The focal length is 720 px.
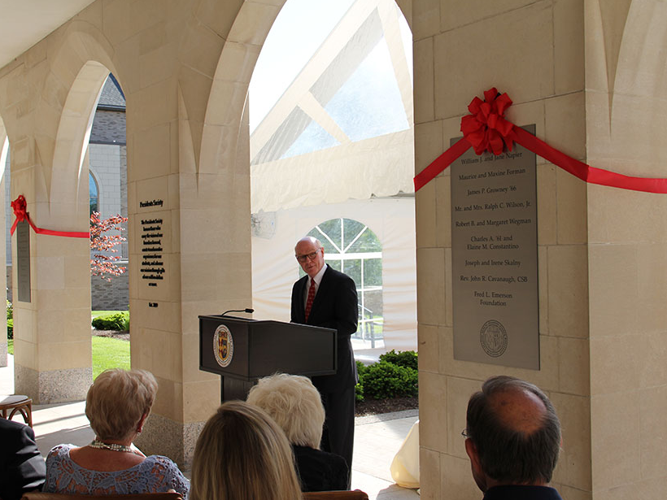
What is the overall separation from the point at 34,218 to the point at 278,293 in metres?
4.37

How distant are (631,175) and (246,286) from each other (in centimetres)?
330

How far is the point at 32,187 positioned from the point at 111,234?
667 inches

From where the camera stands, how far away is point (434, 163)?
317 centimetres

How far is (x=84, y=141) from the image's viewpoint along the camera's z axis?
762 cm

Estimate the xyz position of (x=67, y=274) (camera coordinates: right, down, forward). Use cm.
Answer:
(-291, 27, 780)

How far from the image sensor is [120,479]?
209cm

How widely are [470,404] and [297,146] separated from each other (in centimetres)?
572

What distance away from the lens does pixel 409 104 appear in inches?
252

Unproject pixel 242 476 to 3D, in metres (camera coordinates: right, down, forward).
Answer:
(-0.18, 0.46, 1.45)

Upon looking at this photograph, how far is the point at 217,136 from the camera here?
527 cm

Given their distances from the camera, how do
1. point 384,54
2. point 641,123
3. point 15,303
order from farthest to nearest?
point 15,303
point 384,54
point 641,123

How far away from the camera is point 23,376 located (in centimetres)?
799

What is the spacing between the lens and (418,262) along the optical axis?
322cm

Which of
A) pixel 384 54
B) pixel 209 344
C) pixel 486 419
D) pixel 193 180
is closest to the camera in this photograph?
pixel 486 419

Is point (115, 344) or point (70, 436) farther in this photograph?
point (115, 344)

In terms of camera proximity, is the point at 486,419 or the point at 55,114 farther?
the point at 55,114

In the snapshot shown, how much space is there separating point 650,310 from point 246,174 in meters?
3.41

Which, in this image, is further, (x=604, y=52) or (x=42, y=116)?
(x=42, y=116)

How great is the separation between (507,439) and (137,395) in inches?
48.8

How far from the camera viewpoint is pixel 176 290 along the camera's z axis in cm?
522

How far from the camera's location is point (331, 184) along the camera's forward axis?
6.24 meters

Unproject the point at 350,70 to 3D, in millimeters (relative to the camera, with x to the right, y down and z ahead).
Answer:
(177, -1828, 7318)
